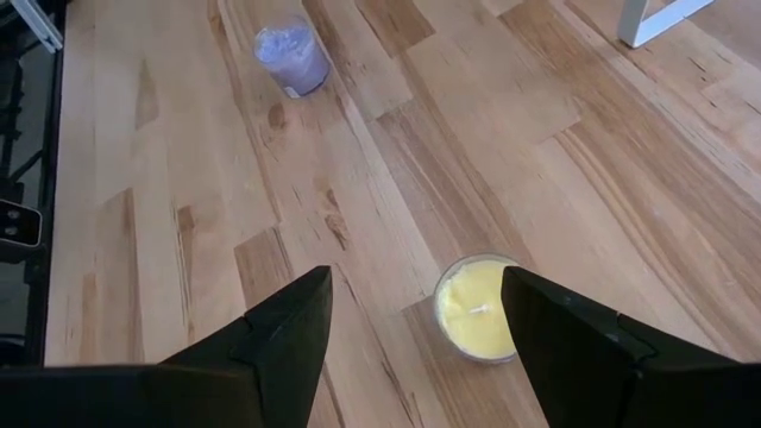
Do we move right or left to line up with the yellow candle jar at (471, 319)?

right

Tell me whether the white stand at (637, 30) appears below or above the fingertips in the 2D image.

above

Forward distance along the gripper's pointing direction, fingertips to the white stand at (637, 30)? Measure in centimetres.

17.5 cm

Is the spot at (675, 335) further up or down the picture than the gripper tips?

down

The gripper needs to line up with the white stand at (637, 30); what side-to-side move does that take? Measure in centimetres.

right 14.9 cm

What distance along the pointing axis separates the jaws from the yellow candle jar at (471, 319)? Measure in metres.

0.063 m

